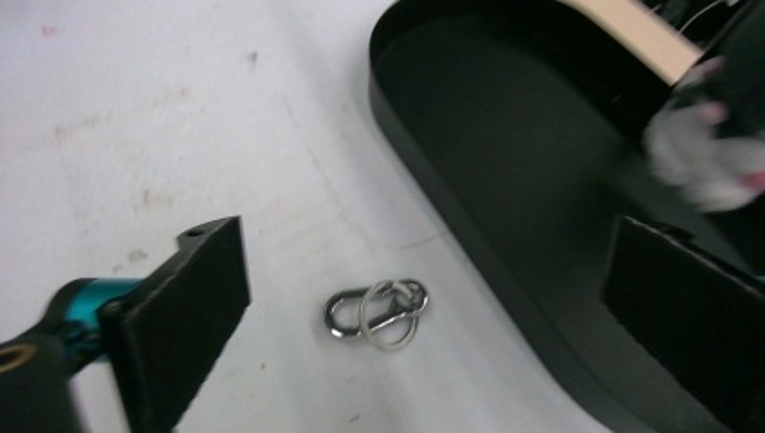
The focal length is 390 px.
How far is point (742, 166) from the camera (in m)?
0.161
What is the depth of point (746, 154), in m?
0.157
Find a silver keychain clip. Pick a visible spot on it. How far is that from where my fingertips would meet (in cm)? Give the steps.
Where the fingertips would meet: pixel (413, 238), depth ≈ 11.2 cm
Silver keychain clip: pixel (406, 305), depth ≈ 17.8 cm
Forward = object depth - fingertip depth = 17.8 - 11.2 = 6.6 cm
Right of the fingertips ≈ 0.2 cm
Down from the fingertips ≈ 3.4 cm
Distance = √(forward² + right² + down²) = √(6.6² + 0.2² + 3.4²) = 7.4 cm
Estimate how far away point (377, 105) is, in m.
0.219
